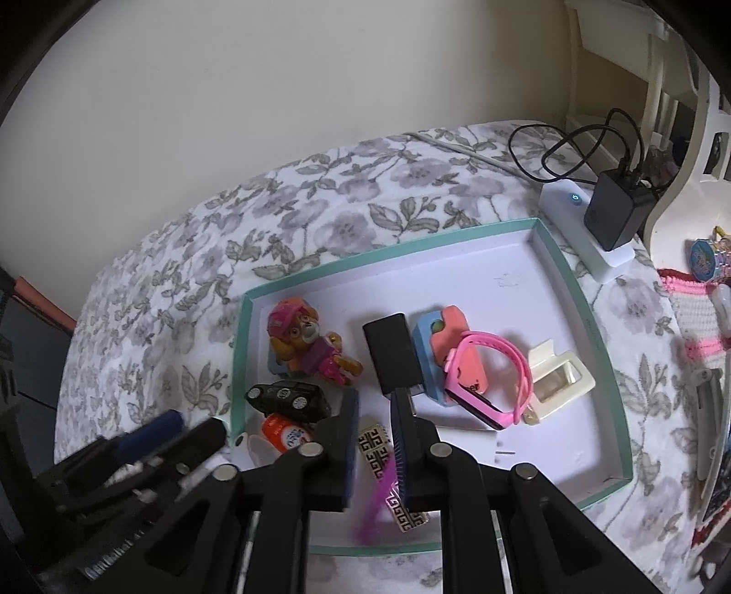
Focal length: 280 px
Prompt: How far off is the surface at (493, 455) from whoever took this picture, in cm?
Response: I'd say 14.6 centimetres.

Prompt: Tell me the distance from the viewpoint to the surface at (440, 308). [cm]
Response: Its depth is about 22.7 centimetres.

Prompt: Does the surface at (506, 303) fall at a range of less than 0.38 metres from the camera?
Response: Yes

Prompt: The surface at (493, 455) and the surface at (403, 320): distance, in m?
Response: Roughly 0.107 metres in a straight line.

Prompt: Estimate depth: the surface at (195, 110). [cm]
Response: 31.3 centimetres from the camera.

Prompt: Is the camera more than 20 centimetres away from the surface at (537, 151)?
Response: Yes

